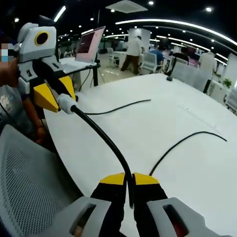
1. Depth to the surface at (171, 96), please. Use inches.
23.8 inches.
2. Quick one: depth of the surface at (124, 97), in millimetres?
542 millimetres.
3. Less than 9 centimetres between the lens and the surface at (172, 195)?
Nope.
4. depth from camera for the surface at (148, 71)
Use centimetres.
290.3 centimetres.
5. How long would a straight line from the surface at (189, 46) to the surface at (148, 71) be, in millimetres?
1649 millimetres.
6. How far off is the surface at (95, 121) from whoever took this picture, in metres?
0.382 metres.
